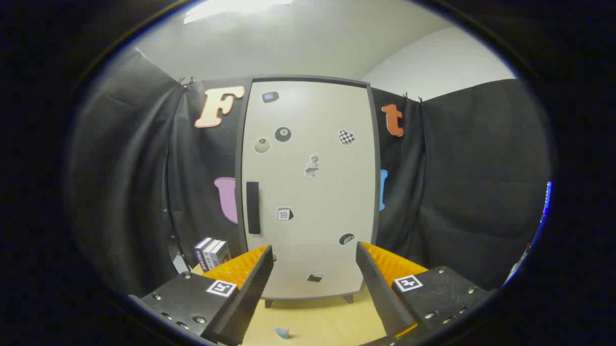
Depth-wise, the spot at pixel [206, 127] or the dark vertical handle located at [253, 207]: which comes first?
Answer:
the dark vertical handle located at [253, 207]
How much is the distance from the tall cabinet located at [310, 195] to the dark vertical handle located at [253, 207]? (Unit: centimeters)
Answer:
approximately 13.4 cm
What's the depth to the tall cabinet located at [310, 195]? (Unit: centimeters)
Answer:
approximately 37.6 cm
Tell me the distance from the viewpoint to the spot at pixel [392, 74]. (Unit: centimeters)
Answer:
approximately 134.4 cm
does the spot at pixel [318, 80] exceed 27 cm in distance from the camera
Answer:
yes
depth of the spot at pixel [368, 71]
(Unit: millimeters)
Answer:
approximately 1836 mm
